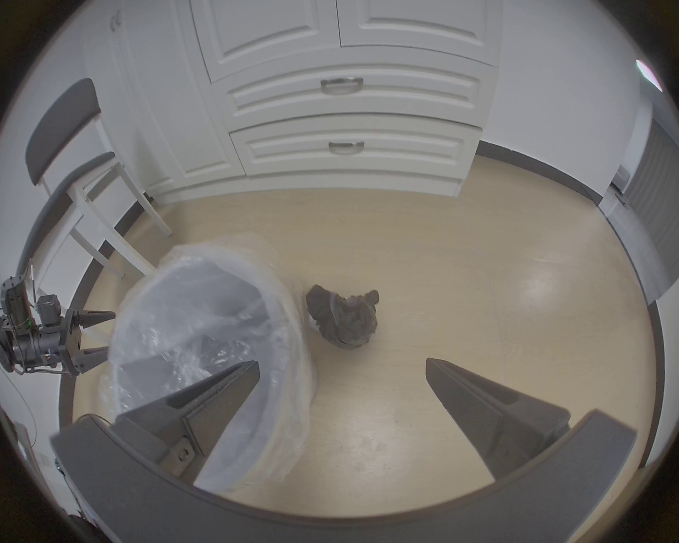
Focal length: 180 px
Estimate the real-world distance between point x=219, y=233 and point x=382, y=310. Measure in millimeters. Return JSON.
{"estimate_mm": 599}

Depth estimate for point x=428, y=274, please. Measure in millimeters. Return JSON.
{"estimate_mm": 414}

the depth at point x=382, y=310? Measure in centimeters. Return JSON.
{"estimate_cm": 37.6}

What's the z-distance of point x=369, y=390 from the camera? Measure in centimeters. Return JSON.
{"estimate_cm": 29.2}

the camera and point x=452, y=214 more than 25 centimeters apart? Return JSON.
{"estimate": true}

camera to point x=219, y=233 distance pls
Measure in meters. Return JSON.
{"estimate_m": 0.575}

